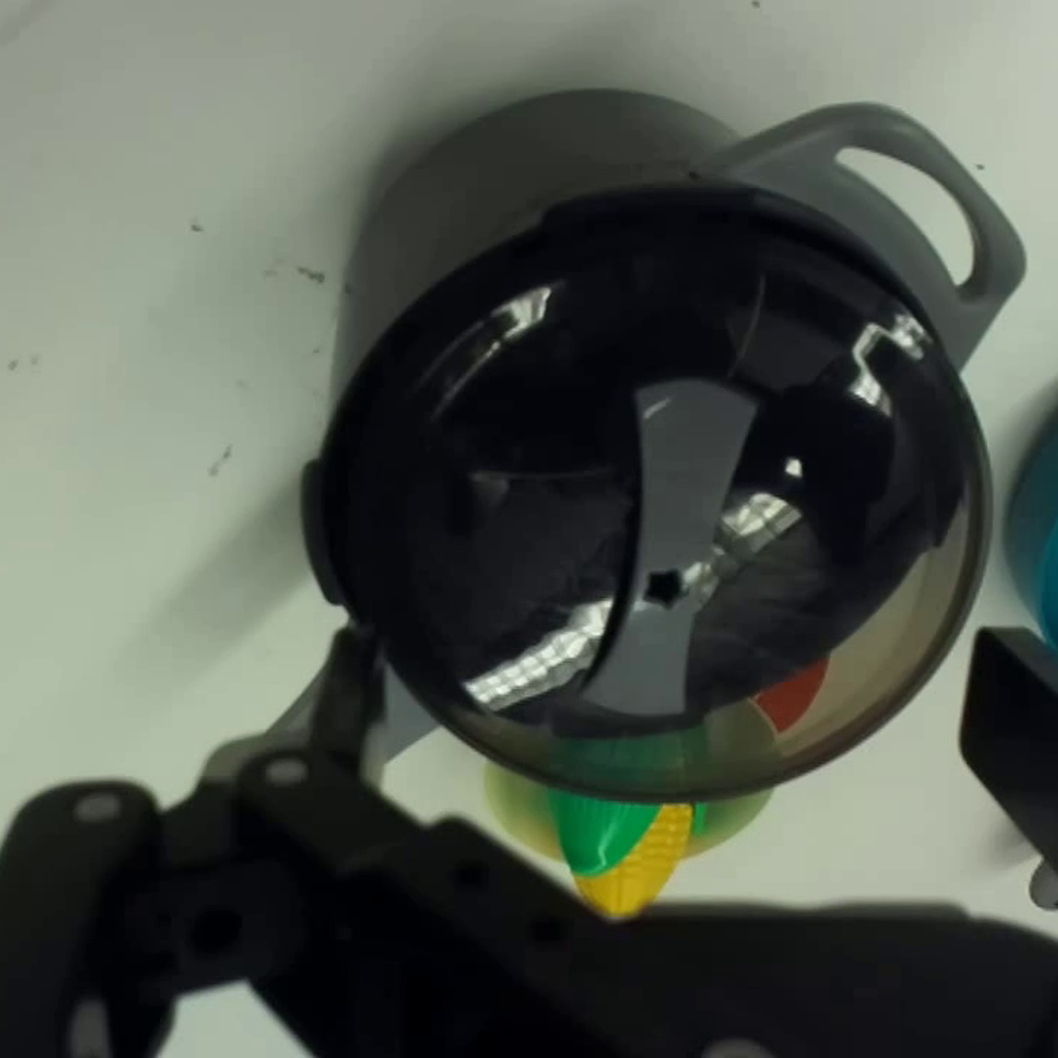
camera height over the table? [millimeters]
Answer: 245 millimetres
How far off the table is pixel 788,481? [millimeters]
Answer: 106 millimetres
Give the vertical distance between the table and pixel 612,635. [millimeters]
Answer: 111 millimetres
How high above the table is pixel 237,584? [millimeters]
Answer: 0 millimetres
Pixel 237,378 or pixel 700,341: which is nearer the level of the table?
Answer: pixel 237,378
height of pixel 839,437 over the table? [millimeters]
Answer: 104 millimetres
